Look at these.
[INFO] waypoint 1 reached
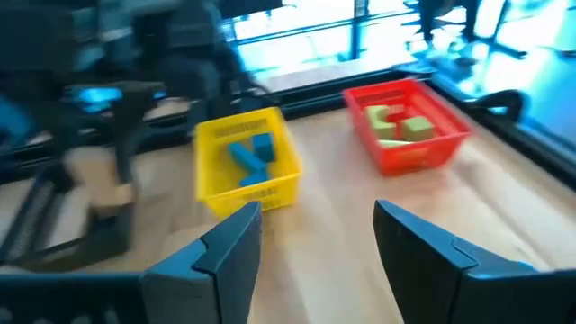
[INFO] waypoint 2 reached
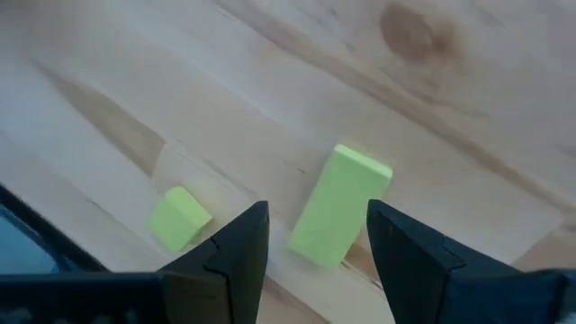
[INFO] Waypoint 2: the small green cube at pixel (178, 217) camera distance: 185 millimeters.
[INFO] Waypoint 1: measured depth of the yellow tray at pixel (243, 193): 310 millimeters.
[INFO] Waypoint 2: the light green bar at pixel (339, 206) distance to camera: 154 millimeters.
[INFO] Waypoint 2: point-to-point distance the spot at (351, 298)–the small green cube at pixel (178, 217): 118 millimeters.
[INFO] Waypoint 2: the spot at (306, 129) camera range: 155 millimeters.
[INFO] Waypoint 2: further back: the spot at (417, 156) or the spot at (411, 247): The spot at (417, 156).
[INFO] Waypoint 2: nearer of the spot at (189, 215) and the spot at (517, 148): The spot at (517, 148).
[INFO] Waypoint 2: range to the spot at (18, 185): 242 millimeters.
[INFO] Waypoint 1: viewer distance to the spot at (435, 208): 330 millimeters.
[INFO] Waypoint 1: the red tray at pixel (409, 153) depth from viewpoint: 348 millimeters.
